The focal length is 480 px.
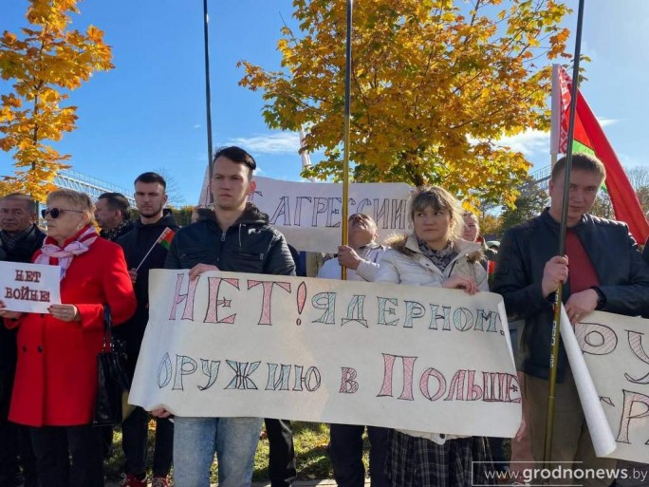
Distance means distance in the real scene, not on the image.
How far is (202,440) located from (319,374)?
2.07ft

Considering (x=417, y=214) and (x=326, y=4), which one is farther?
(x=326, y=4)

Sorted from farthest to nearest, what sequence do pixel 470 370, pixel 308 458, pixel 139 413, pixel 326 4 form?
1. pixel 326 4
2. pixel 308 458
3. pixel 139 413
4. pixel 470 370

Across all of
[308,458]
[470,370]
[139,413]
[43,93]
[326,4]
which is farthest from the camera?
[326,4]

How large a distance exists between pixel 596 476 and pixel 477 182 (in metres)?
4.60

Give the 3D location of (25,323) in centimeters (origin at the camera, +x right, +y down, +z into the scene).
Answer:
(-176, 47, 281)

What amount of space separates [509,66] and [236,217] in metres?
5.18

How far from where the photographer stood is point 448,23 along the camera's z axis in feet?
21.4

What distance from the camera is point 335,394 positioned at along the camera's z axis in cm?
229

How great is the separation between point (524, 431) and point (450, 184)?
464cm

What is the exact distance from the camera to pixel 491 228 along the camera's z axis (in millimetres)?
43000

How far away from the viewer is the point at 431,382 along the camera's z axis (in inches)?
89.9

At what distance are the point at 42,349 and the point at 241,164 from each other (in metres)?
1.56

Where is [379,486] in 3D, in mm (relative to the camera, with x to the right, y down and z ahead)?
(307, 1365, 2689)

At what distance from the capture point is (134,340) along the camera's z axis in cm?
346

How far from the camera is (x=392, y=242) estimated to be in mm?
2549

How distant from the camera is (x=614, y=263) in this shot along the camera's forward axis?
7.78 ft

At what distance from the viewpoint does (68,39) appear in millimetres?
5016

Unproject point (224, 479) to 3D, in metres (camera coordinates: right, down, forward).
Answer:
(-0.49, 1.16, 2.36)

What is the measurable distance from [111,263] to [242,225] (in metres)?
0.91

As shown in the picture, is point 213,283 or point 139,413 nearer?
point 213,283

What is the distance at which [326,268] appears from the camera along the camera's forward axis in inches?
147
